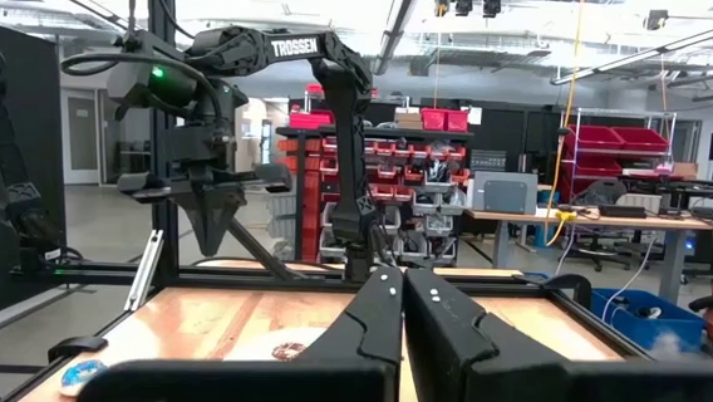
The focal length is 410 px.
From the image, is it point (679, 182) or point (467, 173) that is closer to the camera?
point (467, 173)

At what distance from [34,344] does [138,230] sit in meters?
1.599

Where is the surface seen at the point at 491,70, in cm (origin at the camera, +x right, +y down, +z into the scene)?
(160.1, -153.8, 480.6)

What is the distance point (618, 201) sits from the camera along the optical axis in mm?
2627

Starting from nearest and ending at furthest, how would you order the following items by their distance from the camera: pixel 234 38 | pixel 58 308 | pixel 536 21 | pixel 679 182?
1. pixel 234 38
2. pixel 58 308
3. pixel 679 182
4. pixel 536 21

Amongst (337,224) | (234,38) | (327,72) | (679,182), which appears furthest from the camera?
(679,182)

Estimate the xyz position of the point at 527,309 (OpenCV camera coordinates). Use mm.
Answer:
(296, 188, 694)

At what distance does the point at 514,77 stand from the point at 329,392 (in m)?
5.314

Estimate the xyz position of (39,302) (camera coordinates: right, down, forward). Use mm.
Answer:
(-2056, 656, 2628)

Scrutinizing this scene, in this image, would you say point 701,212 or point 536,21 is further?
point 536,21

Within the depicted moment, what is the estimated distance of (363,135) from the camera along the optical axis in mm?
725

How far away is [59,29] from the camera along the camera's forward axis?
447.0cm

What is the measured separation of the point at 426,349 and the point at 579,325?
668 mm

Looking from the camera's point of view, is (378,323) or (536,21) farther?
(536,21)

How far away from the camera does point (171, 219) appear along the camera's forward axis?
0.732 m

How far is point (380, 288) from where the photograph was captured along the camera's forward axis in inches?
3.39

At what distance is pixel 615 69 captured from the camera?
475.6 centimetres

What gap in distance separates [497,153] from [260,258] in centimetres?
338.4

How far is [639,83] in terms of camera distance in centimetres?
478.4

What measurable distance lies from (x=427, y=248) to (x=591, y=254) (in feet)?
6.583

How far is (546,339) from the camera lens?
22.95 inches

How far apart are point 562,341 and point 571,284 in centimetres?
22.0

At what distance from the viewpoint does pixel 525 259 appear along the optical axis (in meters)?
3.251
